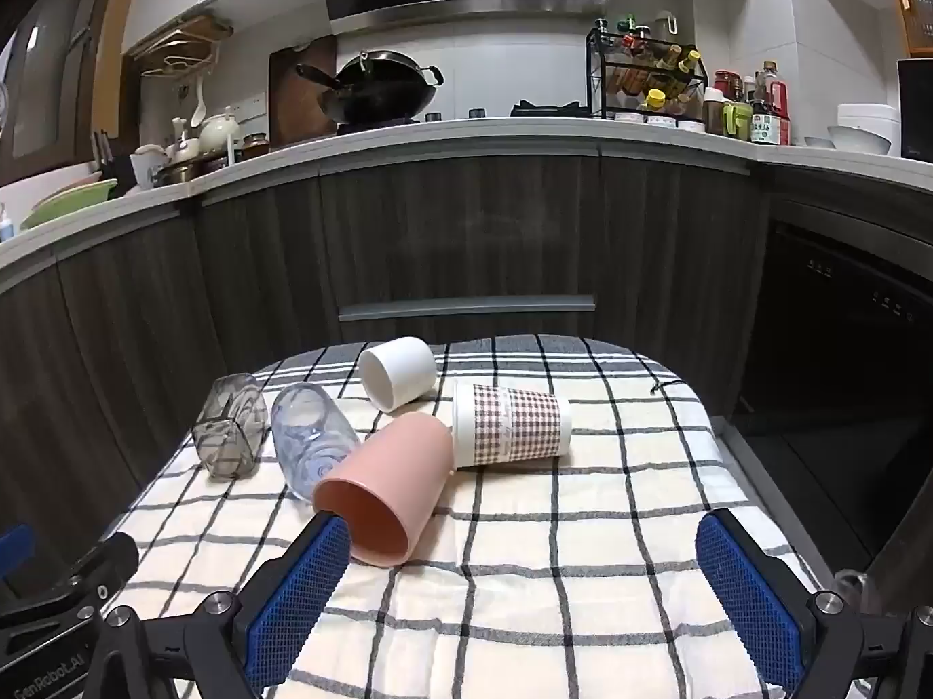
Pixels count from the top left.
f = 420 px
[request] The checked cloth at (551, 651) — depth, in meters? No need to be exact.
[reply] 0.20 m
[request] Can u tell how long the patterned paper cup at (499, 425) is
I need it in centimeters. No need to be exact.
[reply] 9 cm
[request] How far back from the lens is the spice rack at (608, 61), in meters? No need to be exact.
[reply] 0.90 m
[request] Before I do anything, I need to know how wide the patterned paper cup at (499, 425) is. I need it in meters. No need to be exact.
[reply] 0.06 m
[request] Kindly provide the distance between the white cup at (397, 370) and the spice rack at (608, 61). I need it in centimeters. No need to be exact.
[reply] 113 cm
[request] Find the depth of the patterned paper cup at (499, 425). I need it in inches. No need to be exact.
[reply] 12 in
